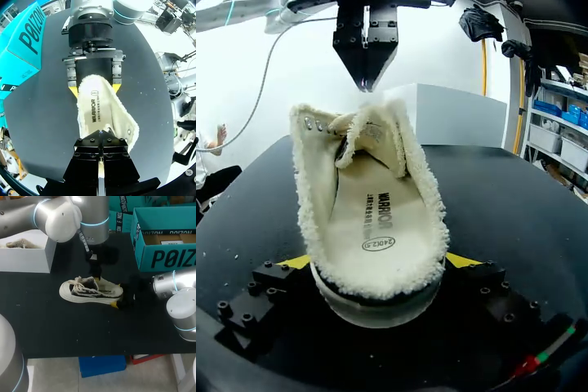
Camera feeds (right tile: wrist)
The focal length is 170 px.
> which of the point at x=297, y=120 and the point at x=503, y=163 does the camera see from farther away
The point at x=503, y=163.
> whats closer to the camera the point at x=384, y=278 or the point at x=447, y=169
The point at x=384, y=278.
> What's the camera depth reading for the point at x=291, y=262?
Approx. 3.2 in.
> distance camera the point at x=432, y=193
Approx. 3.6 in.
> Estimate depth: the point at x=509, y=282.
Approx. 3.6 in.
